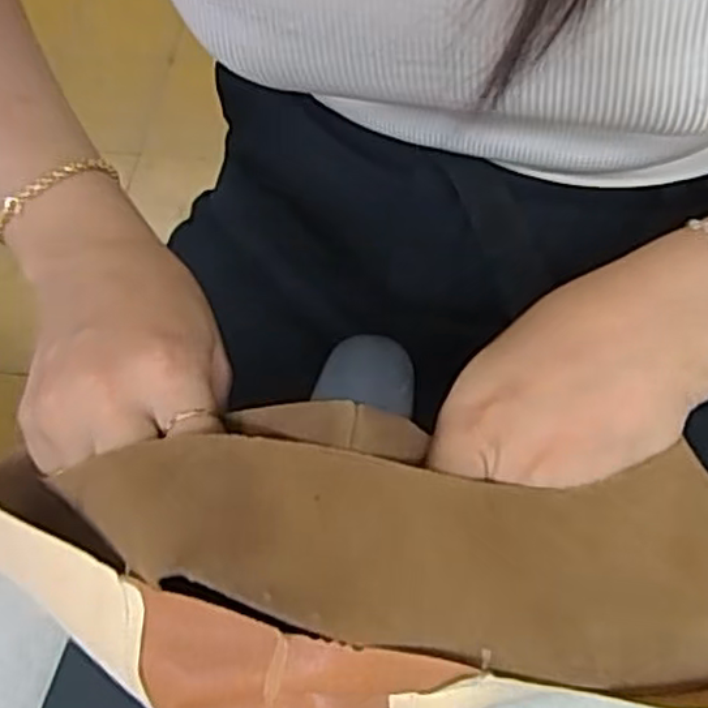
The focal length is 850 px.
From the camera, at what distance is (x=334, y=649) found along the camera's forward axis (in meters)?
0.23

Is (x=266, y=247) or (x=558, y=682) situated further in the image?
(x=266, y=247)

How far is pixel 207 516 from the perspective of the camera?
0.23m

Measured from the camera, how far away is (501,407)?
0.27 meters

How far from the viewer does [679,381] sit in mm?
271

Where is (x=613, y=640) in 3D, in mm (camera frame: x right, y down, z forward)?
(73, 80, 238)

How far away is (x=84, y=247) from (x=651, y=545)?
9.09 inches

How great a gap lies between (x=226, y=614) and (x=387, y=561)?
0.05 meters

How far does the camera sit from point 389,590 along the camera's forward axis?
0.768 ft

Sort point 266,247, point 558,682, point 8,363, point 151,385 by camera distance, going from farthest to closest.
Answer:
point 8,363 > point 266,247 > point 151,385 > point 558,682

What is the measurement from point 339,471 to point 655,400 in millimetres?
104

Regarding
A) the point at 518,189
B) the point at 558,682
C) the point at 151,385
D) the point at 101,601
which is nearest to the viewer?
the point at 558,682

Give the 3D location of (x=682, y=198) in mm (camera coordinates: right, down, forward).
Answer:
(141, -67, 362)

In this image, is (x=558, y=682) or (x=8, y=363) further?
(x=8, y=363)

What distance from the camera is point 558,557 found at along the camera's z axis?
24.8 centimetres

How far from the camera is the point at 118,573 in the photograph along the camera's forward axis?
0.810ft

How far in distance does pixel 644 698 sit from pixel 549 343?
0.11m

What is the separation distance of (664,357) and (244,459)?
13.6cm

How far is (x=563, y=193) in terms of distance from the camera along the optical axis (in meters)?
0.37

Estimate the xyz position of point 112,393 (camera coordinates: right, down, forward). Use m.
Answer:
(-0.081, 0.013, 0.286)

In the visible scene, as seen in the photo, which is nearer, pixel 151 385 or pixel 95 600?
pixel 95 600

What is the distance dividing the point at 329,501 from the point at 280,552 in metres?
0.02

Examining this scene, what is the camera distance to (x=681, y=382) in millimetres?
271
